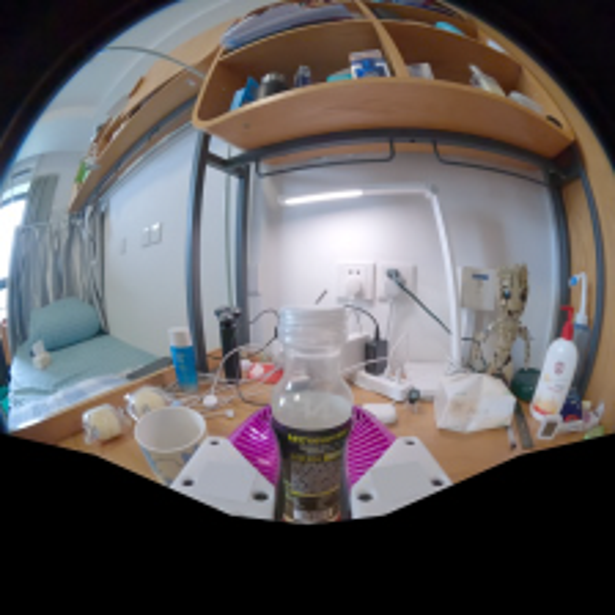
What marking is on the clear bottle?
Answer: It has a dark label with yellowish lettering.
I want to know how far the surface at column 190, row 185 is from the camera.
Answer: 41.6 cm.
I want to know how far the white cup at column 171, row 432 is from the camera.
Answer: 21.6 cm from the camera.
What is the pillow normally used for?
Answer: Resting your head on
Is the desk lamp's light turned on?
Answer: Yes, it is on
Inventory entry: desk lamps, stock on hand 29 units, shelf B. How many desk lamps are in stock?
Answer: There are 29 units in stock.
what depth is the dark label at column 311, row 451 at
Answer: It's 10.1 cm away.
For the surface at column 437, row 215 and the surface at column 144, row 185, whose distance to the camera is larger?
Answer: Probably the surface at column 144, row 185.
